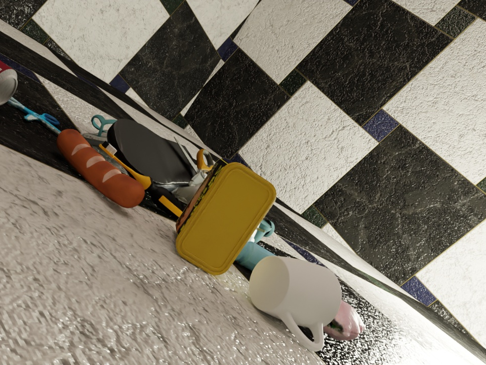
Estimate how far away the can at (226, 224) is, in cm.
61.5
